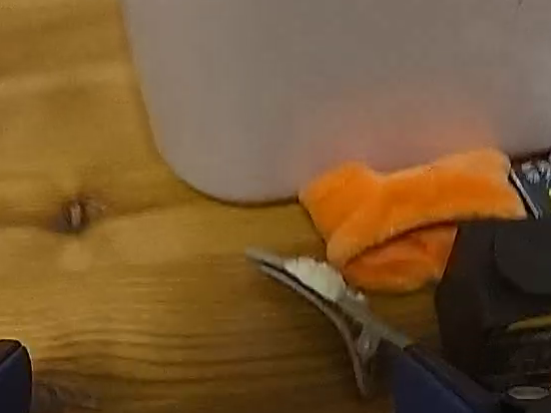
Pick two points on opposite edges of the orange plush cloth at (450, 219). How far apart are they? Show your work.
Actual size ≈ 6.2 cm
Edges: (318, 234), (525, 211)
Size in the image = √((525 - 318)² + (234 - 211)²) = 208 px
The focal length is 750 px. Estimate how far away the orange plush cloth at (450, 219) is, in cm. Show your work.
Distance = focal length × actual size / size in the image = 750 × 6.2 / 208 = 22.4 cm
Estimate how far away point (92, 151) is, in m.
0.264
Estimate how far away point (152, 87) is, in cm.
20.9
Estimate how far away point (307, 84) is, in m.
0.189
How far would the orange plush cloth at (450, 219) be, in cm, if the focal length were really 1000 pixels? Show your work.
Distance = focal length × actual size / size in the image = 1000 × 6.2 / 208 = 29.8 cm
